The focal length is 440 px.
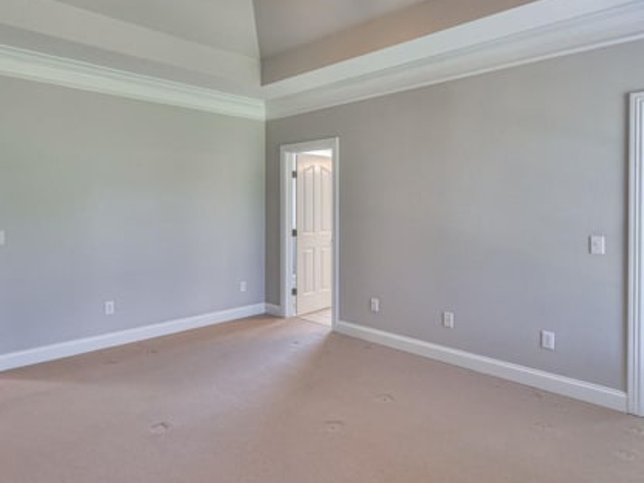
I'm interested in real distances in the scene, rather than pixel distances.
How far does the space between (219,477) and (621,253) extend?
2.91 meters

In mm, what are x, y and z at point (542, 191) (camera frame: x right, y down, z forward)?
(1679, -393, 3420)

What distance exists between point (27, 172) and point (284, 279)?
293 centimetres

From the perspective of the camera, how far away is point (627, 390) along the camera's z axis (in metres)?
3.13

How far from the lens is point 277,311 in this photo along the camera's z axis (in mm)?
5625

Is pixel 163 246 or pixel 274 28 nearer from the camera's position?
pixel 274 28

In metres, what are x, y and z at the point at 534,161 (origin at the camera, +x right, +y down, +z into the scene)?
(1.64, -0.62, 3.44)

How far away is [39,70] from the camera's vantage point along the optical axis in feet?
12.2

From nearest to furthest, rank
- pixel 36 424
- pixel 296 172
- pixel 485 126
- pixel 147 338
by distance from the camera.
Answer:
pixel 36 424, pixel 485 126, pixel 147 338, pixel 296 172

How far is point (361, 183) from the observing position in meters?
4.63

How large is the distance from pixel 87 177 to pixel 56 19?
1.42m

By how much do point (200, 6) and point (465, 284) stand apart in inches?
129

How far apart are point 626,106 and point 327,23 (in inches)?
90.5

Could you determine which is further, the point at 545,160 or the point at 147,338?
the point at 147,338

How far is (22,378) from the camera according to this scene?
3602 millimetres

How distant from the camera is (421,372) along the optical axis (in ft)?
12.7

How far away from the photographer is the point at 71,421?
2927 mm

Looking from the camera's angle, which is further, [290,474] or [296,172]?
[296,172]

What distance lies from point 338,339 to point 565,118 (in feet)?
9.58

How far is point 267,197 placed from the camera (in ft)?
18.6

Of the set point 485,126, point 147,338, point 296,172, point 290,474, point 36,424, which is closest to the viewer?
point 290,474

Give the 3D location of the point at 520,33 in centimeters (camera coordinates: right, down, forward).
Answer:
(144, -152, 317)

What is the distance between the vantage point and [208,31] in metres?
3.90
